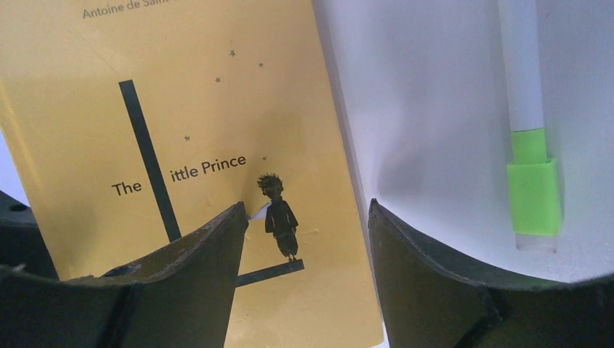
The fingertips would come level with the book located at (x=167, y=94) after a forward move of 4.3 centimeters.
Relative to the end effector, the book falls on the left.
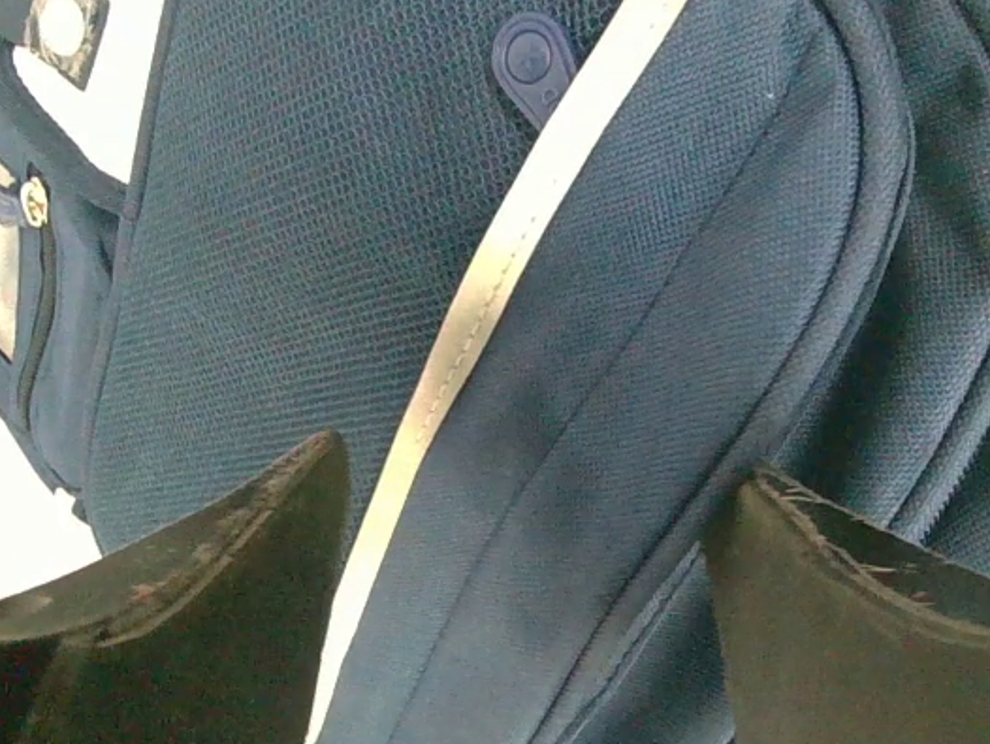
The fingertips would come level with the bag located at (x=638, y=194) after a forward move of 1.8 centimeters.
Relative to the end effector, the bag located at (x=638, y=194) falls on the right.
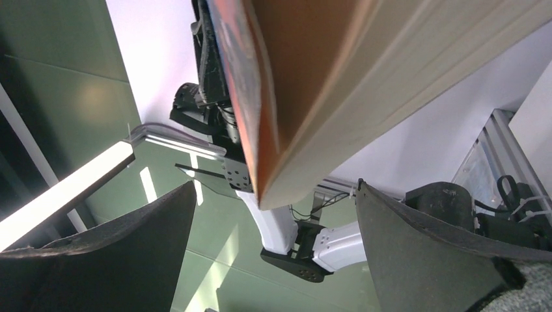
Relative to the end effector, the book located at (x=351, y=61) falls on the right.
